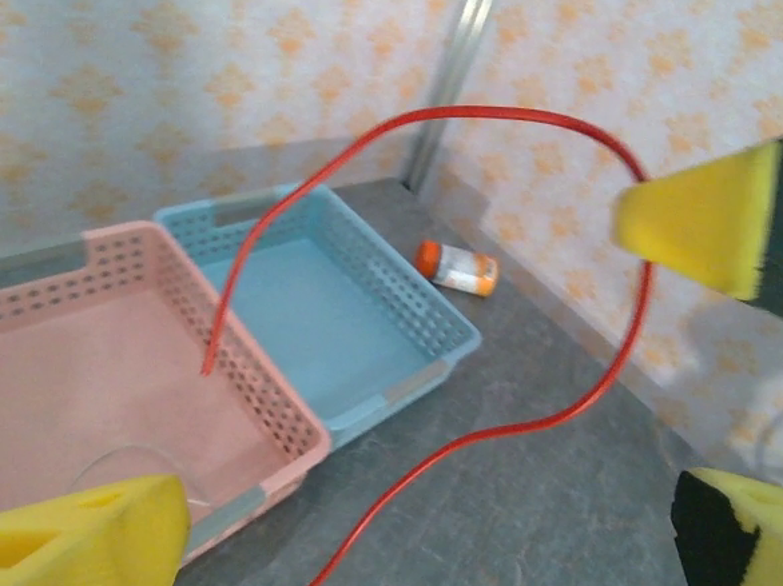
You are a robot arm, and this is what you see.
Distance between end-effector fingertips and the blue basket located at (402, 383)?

It's 37.2 cm.

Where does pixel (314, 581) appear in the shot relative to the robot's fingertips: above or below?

In the shot, pixel (314, 581) is below the robot's fingertips.

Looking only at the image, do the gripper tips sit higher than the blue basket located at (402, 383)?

No.

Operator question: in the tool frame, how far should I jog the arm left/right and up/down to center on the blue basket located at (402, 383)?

Move 2.2 cm left and 19.4 cm down.

